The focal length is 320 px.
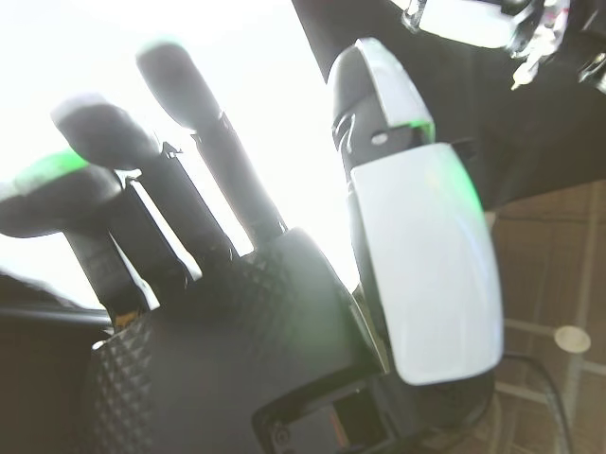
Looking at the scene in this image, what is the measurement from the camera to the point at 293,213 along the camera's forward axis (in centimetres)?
59.1

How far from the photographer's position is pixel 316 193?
629 millimetres

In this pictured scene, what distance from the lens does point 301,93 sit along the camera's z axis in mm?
563

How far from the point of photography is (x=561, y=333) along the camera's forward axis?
1652mm

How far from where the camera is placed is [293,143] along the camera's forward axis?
1.850ft

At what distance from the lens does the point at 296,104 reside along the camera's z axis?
558mm

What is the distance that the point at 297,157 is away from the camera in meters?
0.577
